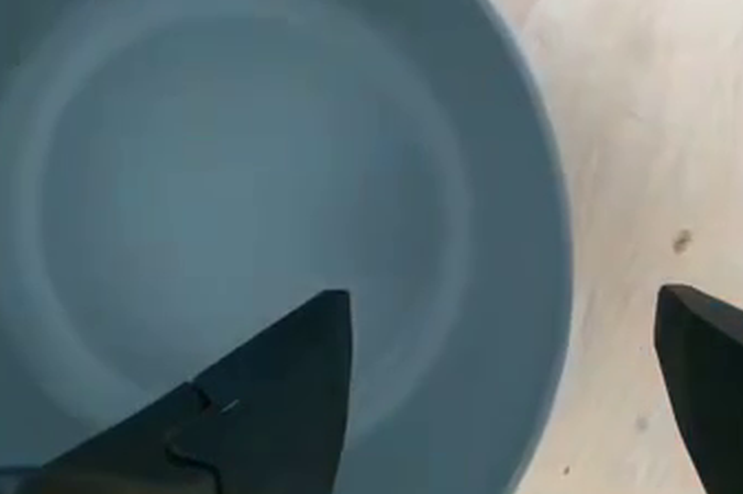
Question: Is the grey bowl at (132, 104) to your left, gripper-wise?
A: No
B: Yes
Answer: B

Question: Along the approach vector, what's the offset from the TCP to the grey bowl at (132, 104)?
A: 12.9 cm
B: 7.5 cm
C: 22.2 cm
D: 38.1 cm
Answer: B

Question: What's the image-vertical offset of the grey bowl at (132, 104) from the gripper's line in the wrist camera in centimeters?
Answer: 1.5 cm up

